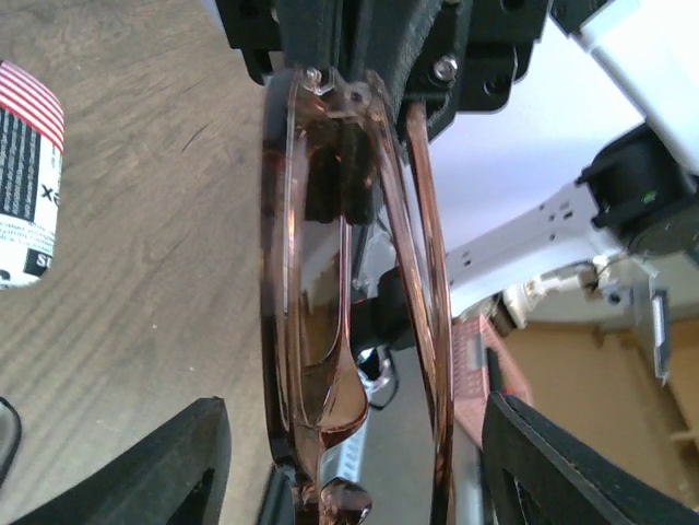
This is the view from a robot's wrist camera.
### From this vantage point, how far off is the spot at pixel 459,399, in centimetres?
80.0

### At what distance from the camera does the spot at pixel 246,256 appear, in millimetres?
477

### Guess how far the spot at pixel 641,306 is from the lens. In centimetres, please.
79.6

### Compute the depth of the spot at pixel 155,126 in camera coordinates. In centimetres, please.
42.8

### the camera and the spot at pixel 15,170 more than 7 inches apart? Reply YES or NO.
YES

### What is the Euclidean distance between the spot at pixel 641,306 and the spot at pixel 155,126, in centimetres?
85.5

